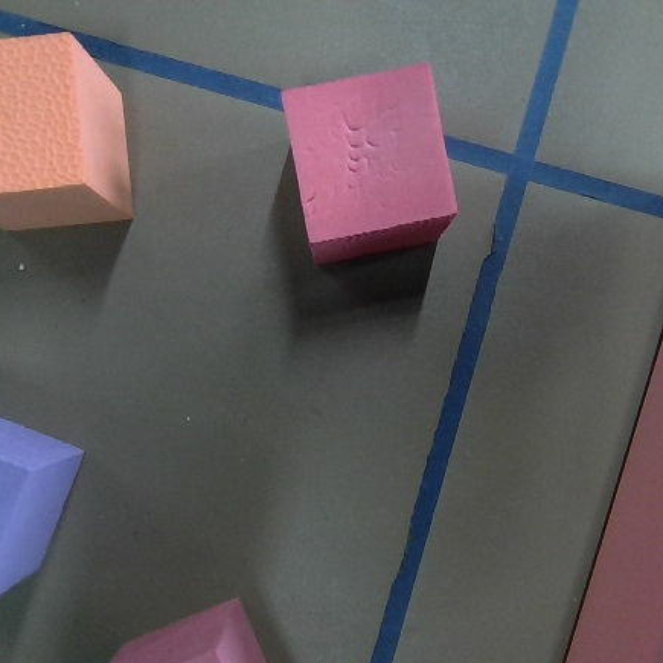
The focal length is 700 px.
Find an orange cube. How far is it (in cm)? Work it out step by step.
Position in the image: (26, 136)
Endpoints: (17, 39), (34, 227)
Apparent size = √((34 - 17)² + (227 - 39)²) = 189 px
Actual size ≈ 8.0 cm
Distance from the camera = focal length × actual size / apparent size = 700 × 8.0 / 189 = 29.6 cm
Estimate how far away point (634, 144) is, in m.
0.34
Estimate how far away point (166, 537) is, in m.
0.33
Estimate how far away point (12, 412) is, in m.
0.33
